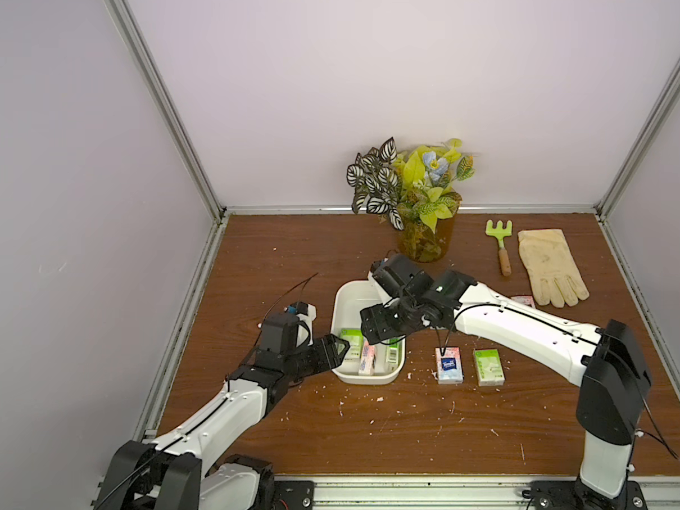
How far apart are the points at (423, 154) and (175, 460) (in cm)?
77.1
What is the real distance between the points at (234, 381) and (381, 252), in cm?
59.3
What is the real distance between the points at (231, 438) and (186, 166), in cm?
80.9
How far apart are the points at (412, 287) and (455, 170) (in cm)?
45.5
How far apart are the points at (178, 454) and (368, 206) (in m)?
0.623
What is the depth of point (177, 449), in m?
0.456
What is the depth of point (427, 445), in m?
0.814
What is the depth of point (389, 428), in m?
0.838
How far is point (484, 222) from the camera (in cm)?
117.0
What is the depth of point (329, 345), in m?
0.801
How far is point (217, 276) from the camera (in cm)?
110.4
